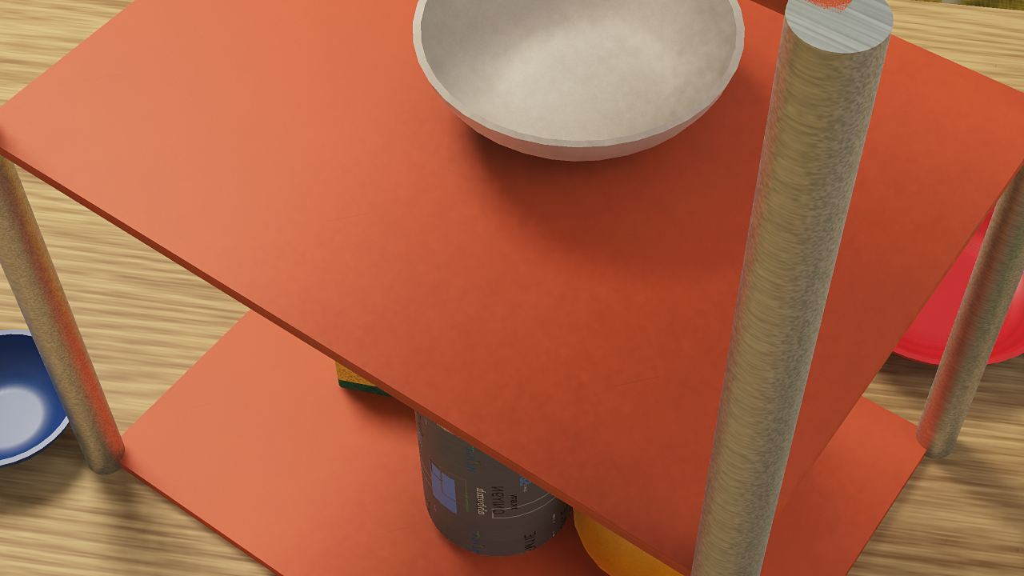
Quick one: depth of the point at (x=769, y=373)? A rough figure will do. 37 cm.
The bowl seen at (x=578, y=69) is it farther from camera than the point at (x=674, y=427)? Yep.
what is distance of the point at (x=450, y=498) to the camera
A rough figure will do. 71 cm.
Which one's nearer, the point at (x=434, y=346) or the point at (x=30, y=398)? The point at (x=434, y=346).
